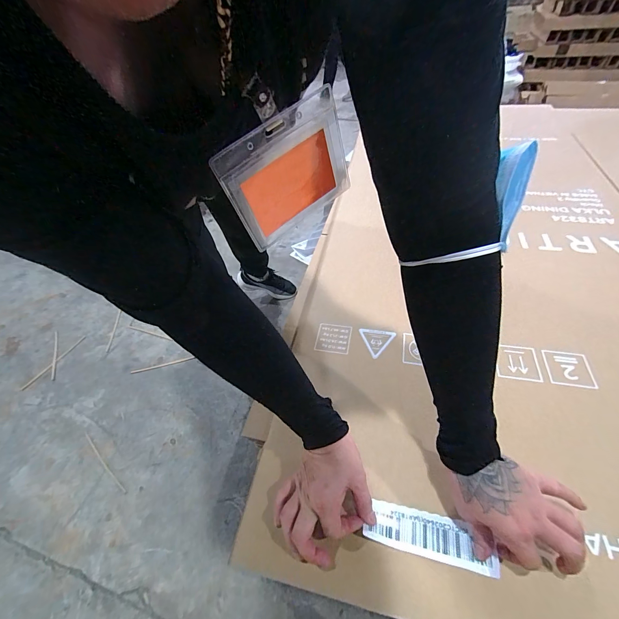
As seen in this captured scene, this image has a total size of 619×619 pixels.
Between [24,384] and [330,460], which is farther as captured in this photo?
[24,384]

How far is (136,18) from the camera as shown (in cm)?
20.6

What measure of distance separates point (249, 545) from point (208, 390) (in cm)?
72.5

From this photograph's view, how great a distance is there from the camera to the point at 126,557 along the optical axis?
2.484 ft

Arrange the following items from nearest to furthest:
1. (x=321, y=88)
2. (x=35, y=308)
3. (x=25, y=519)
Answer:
1. (x=321, y=88)
2. (x=25, y=519)
3. (x=35, y=308)

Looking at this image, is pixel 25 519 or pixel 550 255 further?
pixel 25 519

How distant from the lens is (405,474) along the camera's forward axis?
0.410 metres

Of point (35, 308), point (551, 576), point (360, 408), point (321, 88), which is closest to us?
point (321, 88)

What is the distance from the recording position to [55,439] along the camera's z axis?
97.8 centimetres

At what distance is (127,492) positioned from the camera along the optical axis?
0.859m

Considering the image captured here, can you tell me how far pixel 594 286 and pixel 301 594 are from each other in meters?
0.895

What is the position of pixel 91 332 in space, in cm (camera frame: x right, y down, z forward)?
(-92.8, 9.8, 130.0)

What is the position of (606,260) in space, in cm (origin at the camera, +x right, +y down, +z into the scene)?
(62.4, -10.4, 64.2)

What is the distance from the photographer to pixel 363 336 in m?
0.562

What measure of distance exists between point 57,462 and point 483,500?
115.0 centimetres

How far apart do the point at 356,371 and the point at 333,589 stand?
280mm

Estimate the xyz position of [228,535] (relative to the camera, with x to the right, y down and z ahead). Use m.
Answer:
(-0.202, 0.562, 0.758)

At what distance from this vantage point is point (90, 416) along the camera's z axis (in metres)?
1.021

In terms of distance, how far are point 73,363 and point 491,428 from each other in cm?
141.8

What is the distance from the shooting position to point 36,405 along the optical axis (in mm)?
1087

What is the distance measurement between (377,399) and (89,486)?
2.979ft

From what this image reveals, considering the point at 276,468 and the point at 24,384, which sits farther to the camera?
the point at 24,384

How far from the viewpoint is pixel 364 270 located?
0.683 metres
